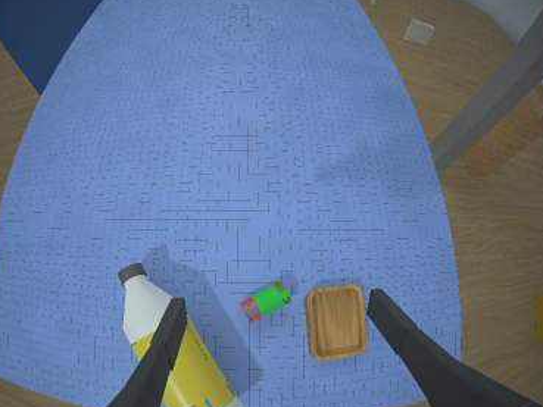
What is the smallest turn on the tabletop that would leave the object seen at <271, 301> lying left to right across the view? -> 30 deg.
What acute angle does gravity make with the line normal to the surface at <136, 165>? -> 0 deg.
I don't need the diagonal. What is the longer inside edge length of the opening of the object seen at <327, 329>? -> 7 cm.
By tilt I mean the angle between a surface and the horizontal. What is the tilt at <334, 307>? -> 0 deg.
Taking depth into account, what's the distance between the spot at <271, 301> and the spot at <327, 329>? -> 8 cm.
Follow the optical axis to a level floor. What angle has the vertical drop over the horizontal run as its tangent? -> 67 deg.
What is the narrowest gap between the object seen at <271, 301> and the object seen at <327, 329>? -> 2 cm.
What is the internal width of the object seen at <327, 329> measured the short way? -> 6 cm.
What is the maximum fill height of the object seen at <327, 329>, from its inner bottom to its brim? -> 1 cm.
